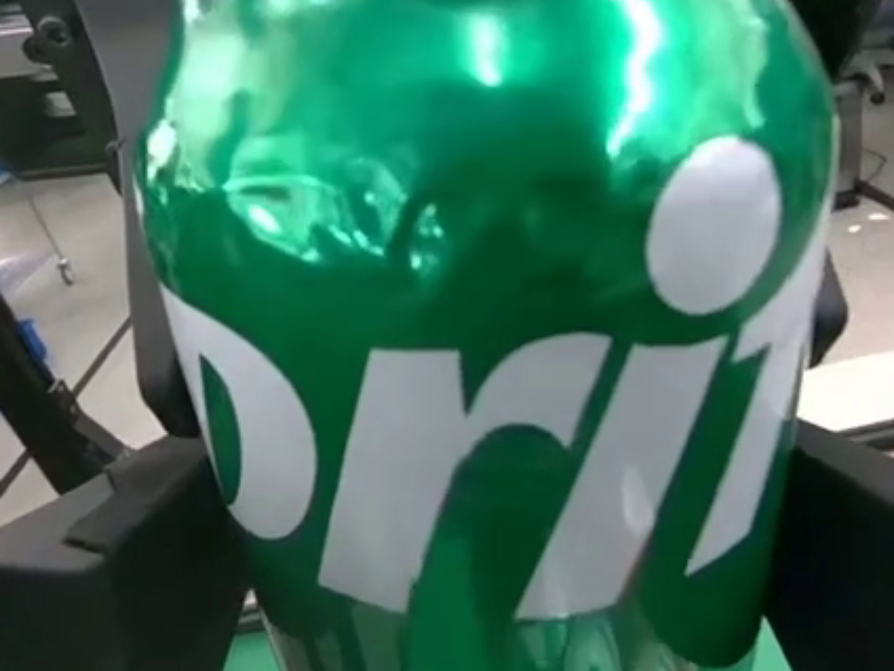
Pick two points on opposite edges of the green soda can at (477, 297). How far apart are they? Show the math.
Real size ≈ 6.1 cm
Edge pixels: (165, 297), (812, 297)
Size in the image = 812 − 165 = 647 px
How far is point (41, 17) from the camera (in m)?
0.110
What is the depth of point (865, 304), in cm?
209.8
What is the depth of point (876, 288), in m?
2.157
